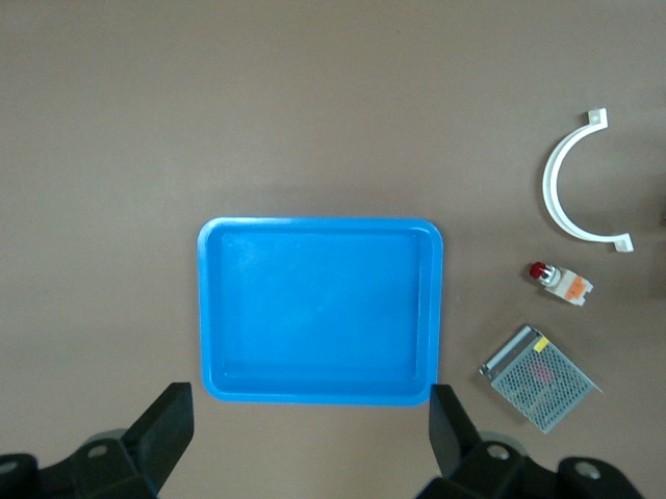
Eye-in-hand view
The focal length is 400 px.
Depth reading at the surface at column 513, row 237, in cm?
57.0 centimeters
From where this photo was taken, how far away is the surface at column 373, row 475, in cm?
61.3 centimeters
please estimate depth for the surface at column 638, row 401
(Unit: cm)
59.4 centimeters
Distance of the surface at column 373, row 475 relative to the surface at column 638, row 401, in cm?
41.1 centimeters
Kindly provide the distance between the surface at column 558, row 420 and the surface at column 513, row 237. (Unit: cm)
26.7 centimeters
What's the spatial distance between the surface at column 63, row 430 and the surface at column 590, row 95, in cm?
91.1 centimeters
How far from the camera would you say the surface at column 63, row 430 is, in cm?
61.3 centimeters
